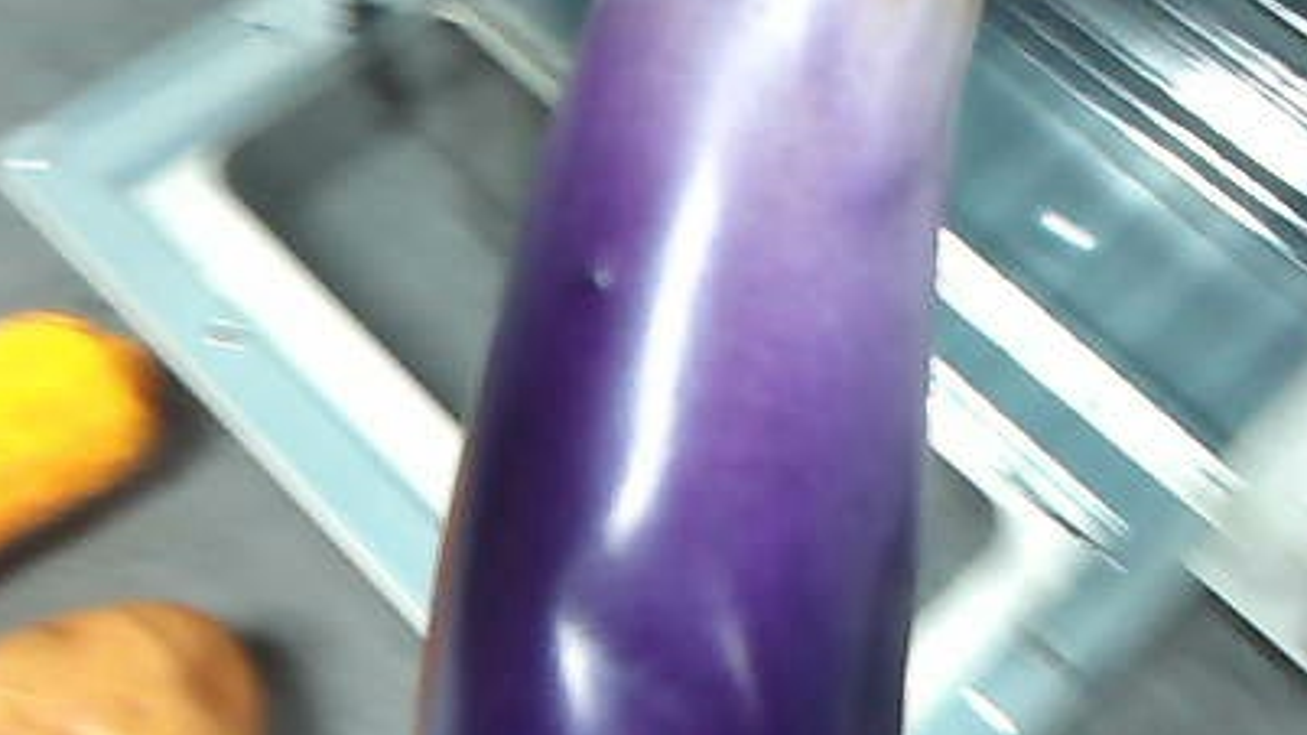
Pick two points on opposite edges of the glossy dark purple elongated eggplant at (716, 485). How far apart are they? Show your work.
True span ~ 3.0 cm
Endpoints: (463, 464), (917, 503)
Apparent span = sqrt((917 - 463)**2 + (503 - 464)**2) = 456 px
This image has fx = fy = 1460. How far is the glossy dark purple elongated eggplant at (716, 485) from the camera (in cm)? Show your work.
Distance from the camera = focal length * true span / apparent span = 1460 * 3.0 / 456 = 9.6 cm
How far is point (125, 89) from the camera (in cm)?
41.1
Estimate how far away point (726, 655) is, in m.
0.088
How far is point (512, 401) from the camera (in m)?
0.095
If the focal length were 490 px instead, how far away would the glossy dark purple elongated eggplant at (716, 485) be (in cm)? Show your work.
Distance from the camera = focal length * true span / apparent span = 490 * 3.0 / 456 = 3.2 cm
